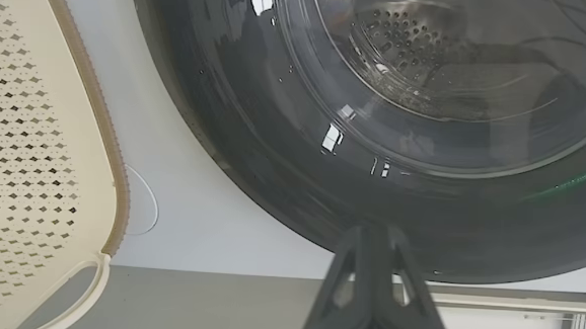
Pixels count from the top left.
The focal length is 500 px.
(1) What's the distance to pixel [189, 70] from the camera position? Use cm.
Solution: That's 38.4 cm.
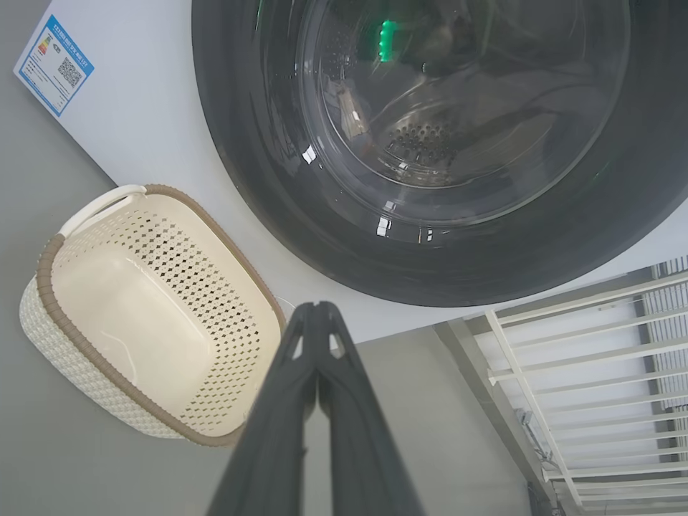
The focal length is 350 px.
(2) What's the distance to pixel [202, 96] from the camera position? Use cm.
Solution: That's 33.5 cm.
